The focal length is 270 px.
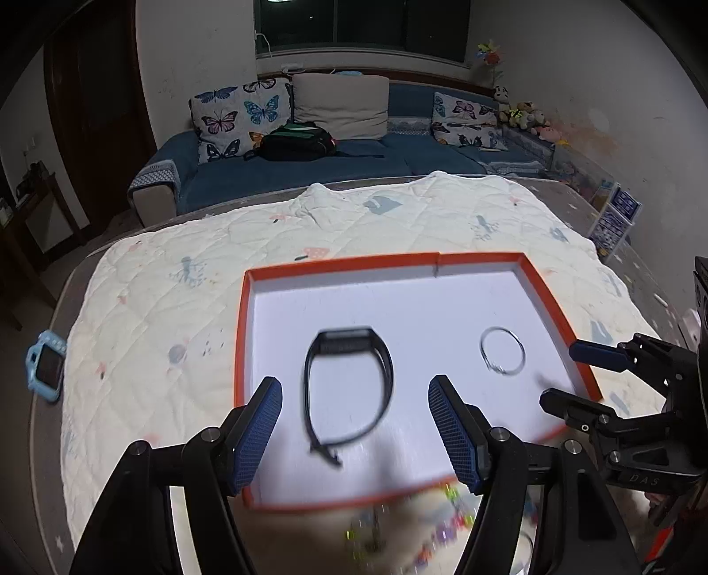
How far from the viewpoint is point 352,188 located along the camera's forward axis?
0.390 metres

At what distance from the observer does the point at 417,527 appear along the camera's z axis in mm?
137

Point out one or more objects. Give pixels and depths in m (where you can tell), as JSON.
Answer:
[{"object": "orange-rimmed tray", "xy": [341, 264], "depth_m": 0.244}, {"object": "black wristband", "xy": [350, 389], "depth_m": 0.198}, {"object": "thin silver bangle", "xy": [502, 352]}, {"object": "blue sofa", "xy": [325, 170], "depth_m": 1.145}]

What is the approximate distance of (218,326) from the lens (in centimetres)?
22.8

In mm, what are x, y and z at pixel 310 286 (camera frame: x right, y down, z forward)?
(-41, -20, 252)

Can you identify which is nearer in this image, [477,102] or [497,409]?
[497,409]

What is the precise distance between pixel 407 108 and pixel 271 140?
1.022 m

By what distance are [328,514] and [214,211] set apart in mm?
413

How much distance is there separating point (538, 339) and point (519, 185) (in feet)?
1.224

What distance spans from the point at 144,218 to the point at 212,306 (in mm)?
1151

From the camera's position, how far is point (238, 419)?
0.084 m

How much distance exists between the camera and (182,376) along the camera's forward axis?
196 mm

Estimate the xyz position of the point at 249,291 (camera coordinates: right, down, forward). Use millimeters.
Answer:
(-93, -14, 228)

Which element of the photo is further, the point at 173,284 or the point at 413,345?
the point at 173,284

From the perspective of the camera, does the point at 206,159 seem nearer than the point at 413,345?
No

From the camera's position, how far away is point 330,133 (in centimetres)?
140.3

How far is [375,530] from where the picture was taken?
136 mm

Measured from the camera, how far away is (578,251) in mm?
320
